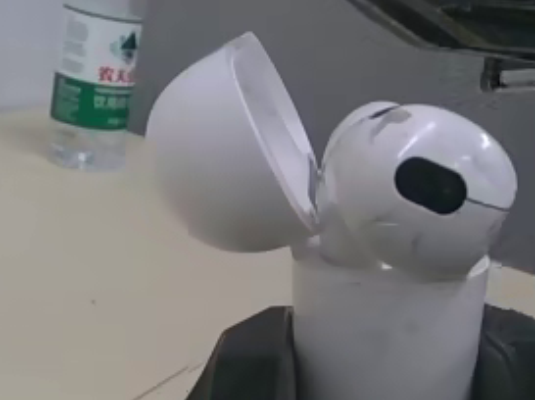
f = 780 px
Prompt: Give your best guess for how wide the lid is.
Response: 0.016 metres

